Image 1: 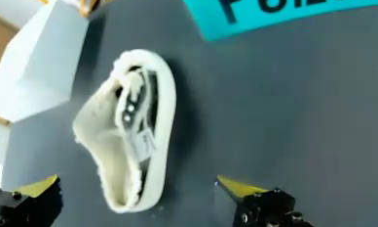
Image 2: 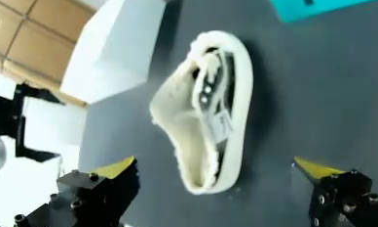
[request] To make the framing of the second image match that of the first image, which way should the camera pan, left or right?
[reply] right
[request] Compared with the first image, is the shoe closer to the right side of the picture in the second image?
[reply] yes
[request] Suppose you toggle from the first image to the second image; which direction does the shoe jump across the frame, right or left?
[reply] right
